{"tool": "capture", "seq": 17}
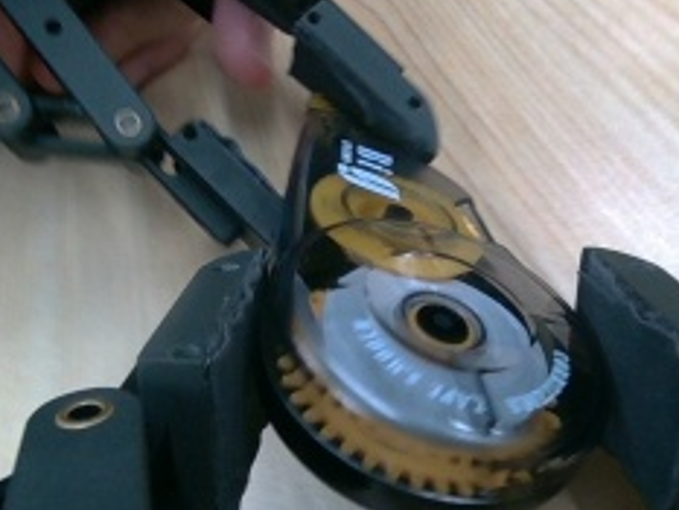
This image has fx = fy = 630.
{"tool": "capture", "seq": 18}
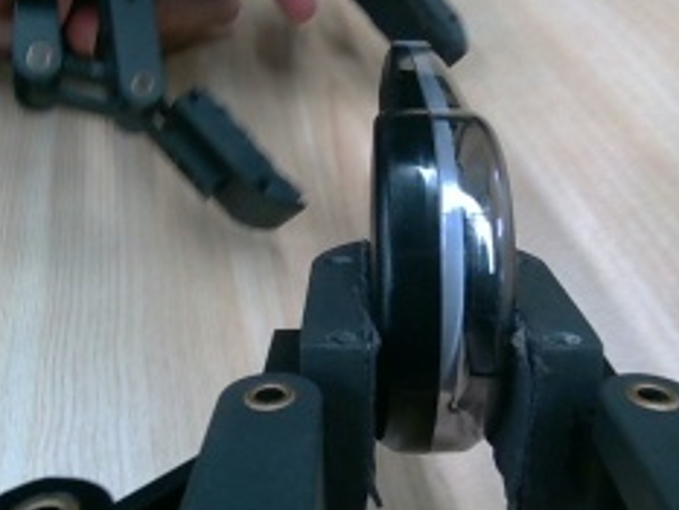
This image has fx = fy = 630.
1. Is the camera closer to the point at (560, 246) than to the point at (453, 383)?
nope
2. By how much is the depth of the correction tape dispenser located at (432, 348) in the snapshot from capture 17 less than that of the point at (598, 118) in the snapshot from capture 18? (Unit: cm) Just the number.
11.5
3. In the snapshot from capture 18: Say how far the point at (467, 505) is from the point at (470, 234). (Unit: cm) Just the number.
7.6
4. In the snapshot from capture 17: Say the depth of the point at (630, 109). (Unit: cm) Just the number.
13.9
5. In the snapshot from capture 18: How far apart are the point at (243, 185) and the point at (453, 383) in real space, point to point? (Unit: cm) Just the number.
9.5
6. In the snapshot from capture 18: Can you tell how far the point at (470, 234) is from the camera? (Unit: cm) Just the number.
7.9
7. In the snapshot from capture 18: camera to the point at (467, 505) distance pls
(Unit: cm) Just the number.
13.1
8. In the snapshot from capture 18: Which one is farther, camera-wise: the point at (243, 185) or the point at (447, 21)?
point at (447, 21)
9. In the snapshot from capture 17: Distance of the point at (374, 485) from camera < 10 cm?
yep
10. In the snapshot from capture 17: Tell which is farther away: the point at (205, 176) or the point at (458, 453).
point at (205, 176)
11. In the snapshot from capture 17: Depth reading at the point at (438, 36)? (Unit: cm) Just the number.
17.7
